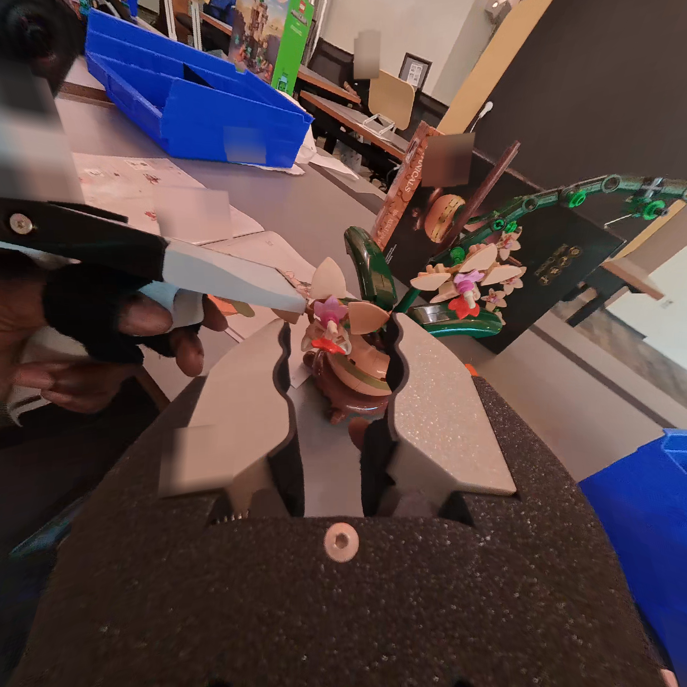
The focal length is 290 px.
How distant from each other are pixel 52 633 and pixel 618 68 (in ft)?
2.071

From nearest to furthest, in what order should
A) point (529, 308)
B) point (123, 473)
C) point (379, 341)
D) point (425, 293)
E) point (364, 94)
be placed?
point (123, 473) → point (379, 341) → point (529, 308) → point (425, 293) → point (364, 94)

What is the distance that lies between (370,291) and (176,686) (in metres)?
0.202

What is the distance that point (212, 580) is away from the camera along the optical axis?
0.045m

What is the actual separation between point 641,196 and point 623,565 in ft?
0.918

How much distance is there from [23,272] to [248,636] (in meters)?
0.139

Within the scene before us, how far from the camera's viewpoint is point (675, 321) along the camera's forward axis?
11.210 feet

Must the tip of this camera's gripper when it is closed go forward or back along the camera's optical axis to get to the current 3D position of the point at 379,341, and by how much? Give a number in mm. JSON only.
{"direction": "forward", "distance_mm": 64}

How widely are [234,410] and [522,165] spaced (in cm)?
53.0

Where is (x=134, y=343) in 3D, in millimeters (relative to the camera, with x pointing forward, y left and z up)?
(124, 90, 0)

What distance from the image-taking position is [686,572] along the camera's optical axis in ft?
0.657

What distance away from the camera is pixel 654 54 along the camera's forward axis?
0.343 m

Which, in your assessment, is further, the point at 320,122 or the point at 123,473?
the point at 320,122

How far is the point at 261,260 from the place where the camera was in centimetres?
35.2

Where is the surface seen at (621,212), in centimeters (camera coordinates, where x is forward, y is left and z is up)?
(37.8, -36.5, 17.2)

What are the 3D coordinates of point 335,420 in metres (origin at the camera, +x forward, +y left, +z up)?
(0.227, 0.006, -0.061)

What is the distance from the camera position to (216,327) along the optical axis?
0.536ft

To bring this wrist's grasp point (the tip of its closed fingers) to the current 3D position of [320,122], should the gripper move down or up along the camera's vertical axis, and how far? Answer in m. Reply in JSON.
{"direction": "up", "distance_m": 1.580}

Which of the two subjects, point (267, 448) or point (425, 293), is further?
point (425, 293)

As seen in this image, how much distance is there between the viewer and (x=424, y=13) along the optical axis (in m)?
3.762

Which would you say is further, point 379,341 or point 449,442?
point 379,341

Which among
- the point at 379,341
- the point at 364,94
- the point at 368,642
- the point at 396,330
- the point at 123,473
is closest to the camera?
the point at 368,642

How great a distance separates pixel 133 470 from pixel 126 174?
444 millimetres

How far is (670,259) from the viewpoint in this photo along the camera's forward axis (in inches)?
129.27

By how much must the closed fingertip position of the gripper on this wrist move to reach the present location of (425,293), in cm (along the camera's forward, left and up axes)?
(30.4, -13.0, 6.7)

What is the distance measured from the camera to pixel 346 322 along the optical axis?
13.7 cm

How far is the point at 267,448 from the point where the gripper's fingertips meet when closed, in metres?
0.084
